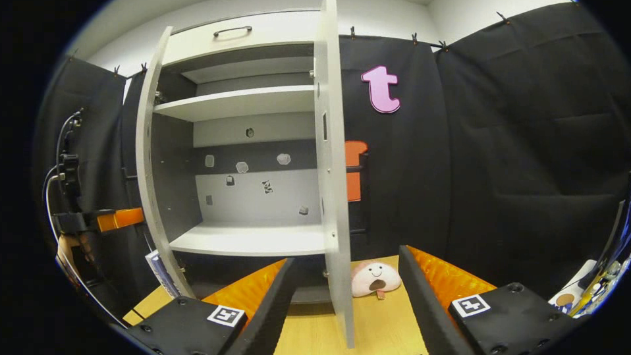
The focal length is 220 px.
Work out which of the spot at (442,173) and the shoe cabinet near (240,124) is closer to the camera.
The shoe cabinet near (240,124), it seems.
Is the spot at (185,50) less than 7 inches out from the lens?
no
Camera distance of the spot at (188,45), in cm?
Roughly 40.3 centimetres.
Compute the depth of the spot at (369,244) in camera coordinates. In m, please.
It's 1.002 metres away.
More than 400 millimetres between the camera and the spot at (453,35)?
yes
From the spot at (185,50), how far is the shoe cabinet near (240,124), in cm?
39.8 centimetres
